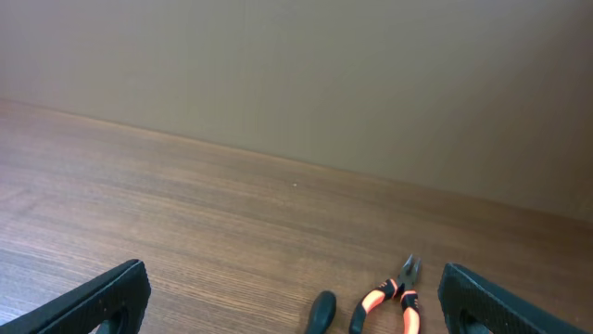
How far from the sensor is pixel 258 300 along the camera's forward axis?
0.310 m

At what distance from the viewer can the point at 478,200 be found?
60.8cm

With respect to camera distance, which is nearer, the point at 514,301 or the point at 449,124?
the point at 514,301

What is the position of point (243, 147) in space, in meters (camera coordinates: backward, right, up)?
(-0.654, -0.110, 0.041)

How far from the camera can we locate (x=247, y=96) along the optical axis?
60.6 centimetres

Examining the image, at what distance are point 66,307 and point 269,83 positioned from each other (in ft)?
1.833

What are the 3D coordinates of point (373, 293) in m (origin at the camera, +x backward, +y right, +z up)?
(-0.320, 0.086, -0.136)

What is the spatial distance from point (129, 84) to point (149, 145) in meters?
0.149

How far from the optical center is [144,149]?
1.898 feet

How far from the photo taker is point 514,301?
0.222 feet

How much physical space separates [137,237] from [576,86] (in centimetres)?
72.2

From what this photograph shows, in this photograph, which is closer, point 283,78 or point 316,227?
point 316,227

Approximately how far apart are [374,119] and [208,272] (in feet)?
1.356

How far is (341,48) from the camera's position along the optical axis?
0.541 m

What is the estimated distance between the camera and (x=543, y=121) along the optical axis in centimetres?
53.8

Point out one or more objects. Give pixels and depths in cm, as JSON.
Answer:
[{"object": "pliers", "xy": [387, 297], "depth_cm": 32.9}]

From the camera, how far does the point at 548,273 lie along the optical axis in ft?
1.406

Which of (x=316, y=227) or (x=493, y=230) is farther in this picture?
(x=493, y=230)
